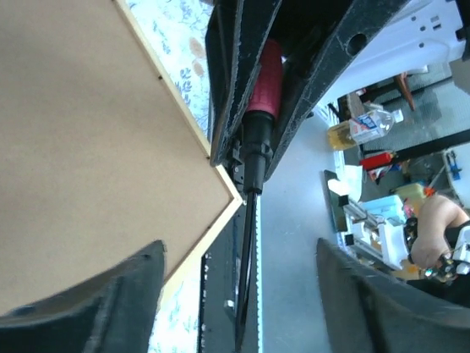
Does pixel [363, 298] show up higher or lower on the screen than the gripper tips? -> Lower.
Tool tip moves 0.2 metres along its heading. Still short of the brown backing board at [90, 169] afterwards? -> No.
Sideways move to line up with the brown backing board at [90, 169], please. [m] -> 0.152 to the left
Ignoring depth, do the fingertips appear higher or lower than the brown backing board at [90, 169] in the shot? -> Lower.
